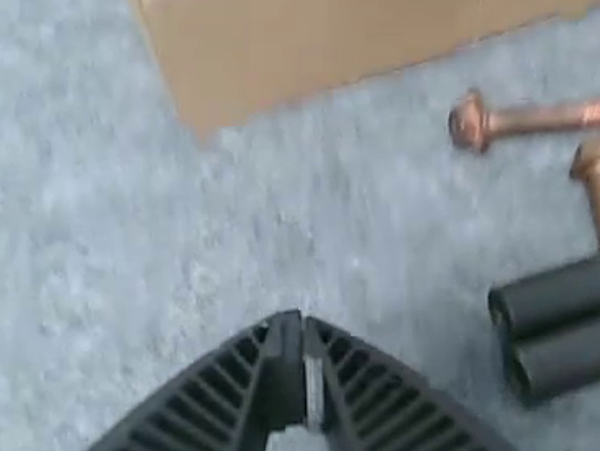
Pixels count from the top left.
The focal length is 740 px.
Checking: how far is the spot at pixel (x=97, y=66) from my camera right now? 29.6 cm
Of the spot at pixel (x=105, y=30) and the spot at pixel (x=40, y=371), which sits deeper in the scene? the spot at pixel (x=105, y=30)
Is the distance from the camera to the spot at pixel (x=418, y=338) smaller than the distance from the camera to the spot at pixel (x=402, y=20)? yes
